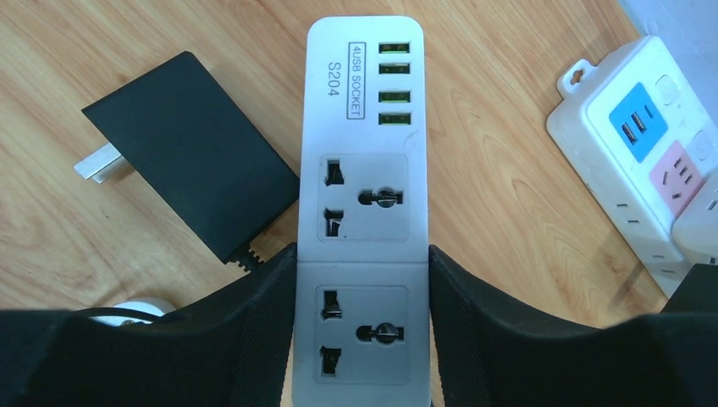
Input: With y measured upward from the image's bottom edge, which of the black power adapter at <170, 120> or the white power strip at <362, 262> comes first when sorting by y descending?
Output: The black power adapter.
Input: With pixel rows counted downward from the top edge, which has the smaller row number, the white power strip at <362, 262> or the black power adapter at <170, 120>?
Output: The black power adapter.
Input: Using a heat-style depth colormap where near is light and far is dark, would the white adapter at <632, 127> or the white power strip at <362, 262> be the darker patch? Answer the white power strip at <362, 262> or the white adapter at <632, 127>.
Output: The white adapter.
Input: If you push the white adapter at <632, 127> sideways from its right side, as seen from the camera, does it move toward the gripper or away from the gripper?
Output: Toward the gripper.
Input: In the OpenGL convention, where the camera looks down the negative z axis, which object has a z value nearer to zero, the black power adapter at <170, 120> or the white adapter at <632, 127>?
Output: The black power adapter.
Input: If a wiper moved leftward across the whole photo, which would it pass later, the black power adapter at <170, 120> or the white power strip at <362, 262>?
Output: The black power adapter.
